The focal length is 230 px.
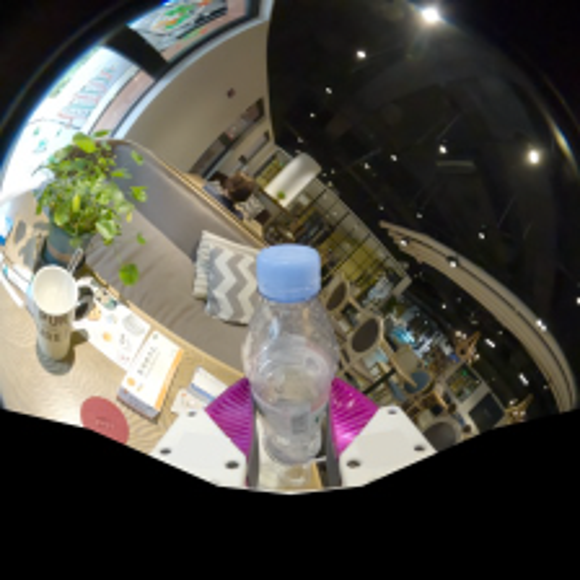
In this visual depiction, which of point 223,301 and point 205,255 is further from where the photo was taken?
point 205,255

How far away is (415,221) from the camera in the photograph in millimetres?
4057

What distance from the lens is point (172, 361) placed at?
36.3 centimetres

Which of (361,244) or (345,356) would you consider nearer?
(345,356)

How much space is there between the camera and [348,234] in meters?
6.02

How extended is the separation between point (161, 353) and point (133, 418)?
0.14 m

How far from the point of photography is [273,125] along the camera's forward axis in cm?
390.8

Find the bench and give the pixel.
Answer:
(78, 394)

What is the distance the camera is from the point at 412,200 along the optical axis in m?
3.53

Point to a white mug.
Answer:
(55, 317)

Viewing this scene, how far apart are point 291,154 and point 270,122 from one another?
1219 mm

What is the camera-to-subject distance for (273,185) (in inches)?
183.00

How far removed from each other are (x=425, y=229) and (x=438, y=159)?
204.6 cm

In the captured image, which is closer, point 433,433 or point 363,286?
point 433,433

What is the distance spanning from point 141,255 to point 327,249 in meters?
5.53

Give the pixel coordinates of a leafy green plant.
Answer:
(91,195)

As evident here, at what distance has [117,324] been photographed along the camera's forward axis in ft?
1.18

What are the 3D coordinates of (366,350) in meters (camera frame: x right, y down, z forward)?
(0.777, 0.643, 2.200)

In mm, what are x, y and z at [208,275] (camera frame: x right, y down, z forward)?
(-430, -68, 1118)

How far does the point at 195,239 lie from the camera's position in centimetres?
125.0
